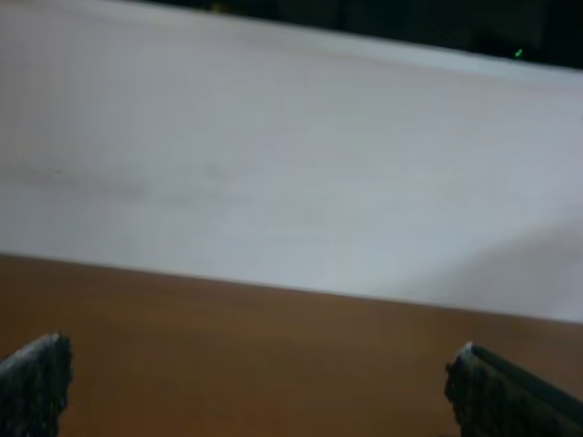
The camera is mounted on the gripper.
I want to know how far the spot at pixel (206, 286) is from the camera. 0.615 m
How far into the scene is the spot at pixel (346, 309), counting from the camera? 0.625 m
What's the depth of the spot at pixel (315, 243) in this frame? 0.639 m
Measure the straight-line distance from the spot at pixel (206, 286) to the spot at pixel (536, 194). 0.521 m
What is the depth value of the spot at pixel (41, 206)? 0.587 m
